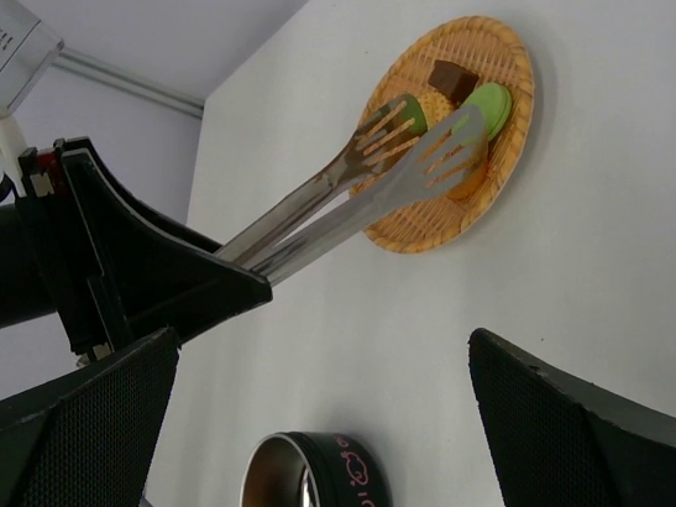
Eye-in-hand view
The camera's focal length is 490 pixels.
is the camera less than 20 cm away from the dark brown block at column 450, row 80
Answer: no
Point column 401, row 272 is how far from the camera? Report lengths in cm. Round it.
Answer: 39 cm
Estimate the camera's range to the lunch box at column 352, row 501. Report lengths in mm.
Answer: 325 mm
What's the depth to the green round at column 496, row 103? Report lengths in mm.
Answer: 313 mm
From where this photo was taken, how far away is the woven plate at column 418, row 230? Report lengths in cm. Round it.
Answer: 36 cm
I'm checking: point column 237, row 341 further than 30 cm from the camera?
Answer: yes
